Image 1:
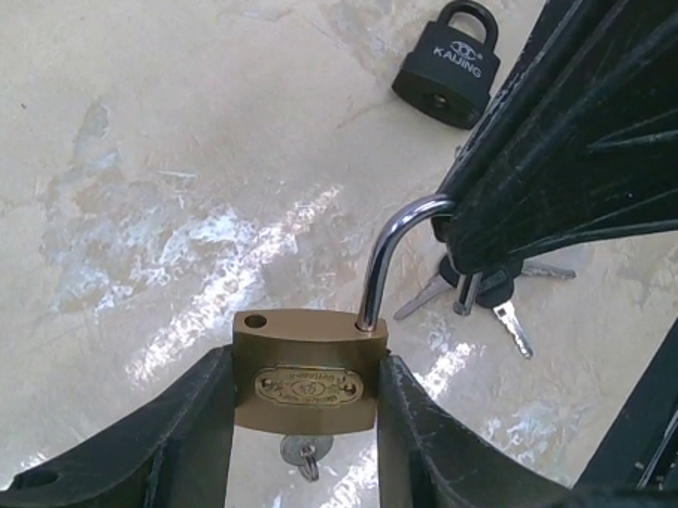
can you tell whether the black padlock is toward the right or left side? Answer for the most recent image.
right
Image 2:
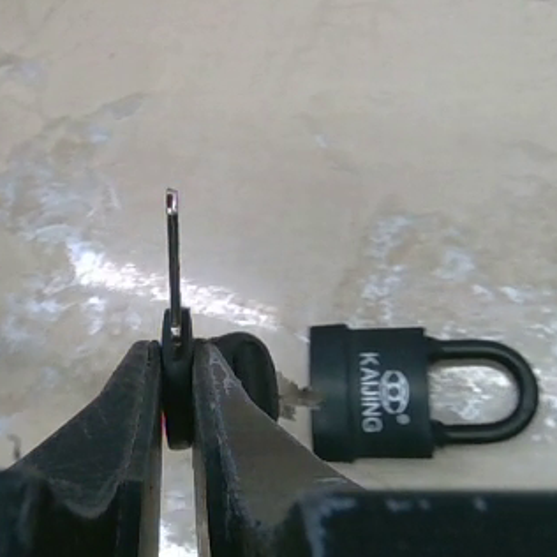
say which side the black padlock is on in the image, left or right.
right
